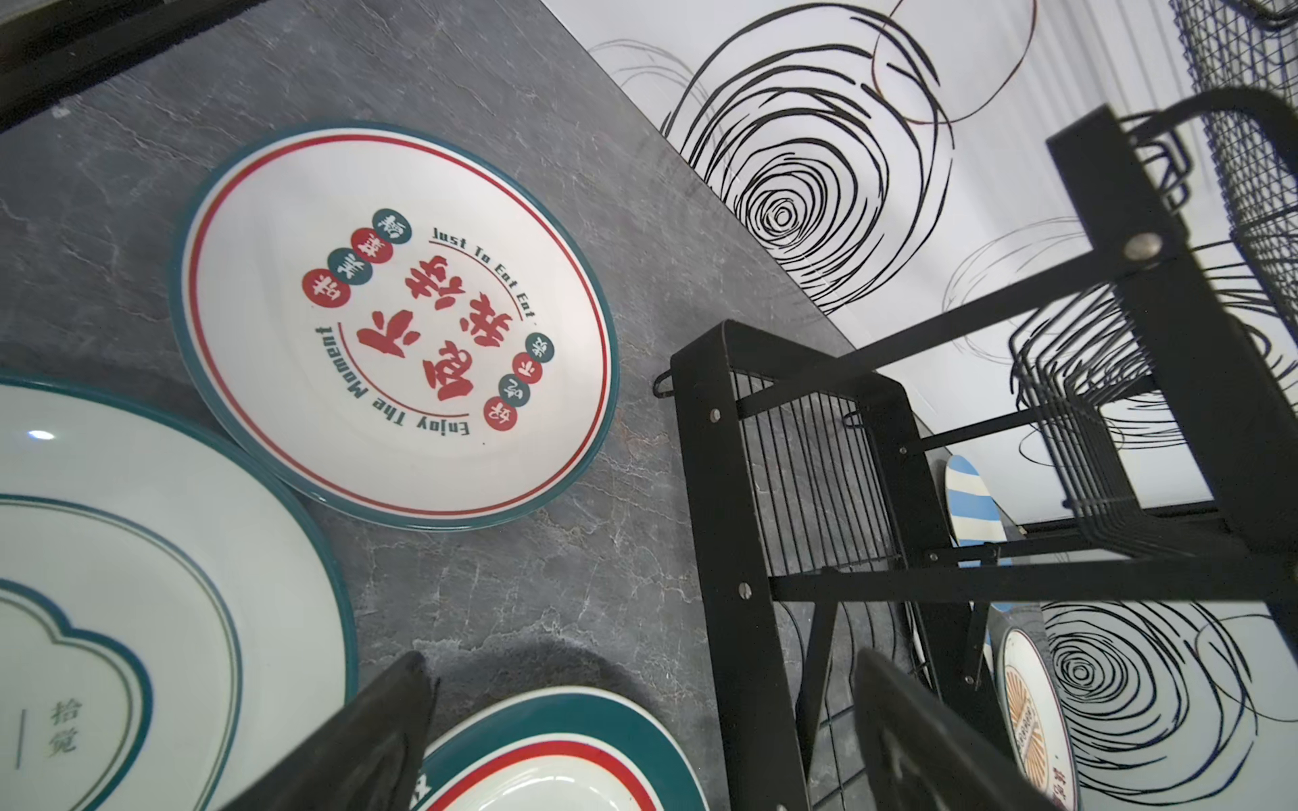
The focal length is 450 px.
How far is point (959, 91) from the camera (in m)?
0.401
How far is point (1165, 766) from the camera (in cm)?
61.9
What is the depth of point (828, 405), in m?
0.488
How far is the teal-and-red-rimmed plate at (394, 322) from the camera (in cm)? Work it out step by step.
True span ≈ 19.6 cm
Opposite edges: (314, 497), (478, 158)
Apparent span = sqrt((478 - 314)^2 + (497 - 158)^2) = 377 px
Depth = focal length * true span / apparent span = 450 * 19.6 / 377 = 23.4 cm
